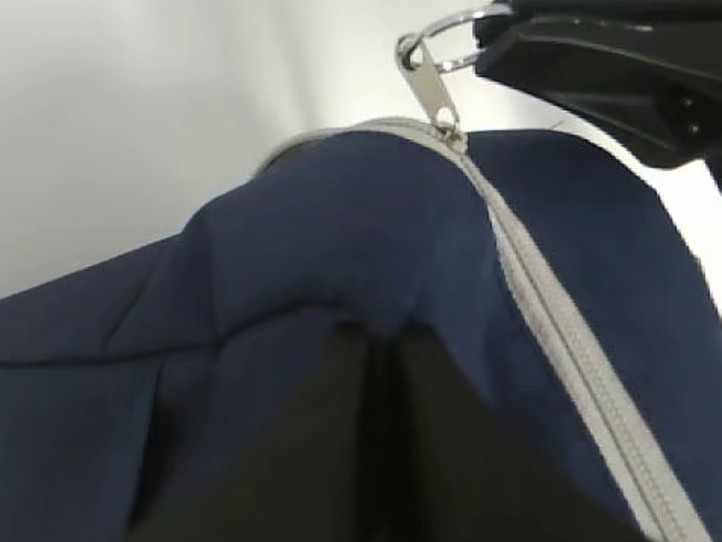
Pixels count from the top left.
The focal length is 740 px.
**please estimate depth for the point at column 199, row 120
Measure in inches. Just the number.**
13.0

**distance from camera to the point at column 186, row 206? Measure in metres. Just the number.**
0.323

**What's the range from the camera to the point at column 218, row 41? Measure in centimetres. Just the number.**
33.7

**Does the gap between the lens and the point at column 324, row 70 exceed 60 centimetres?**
No.

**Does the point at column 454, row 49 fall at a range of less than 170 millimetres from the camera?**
No.

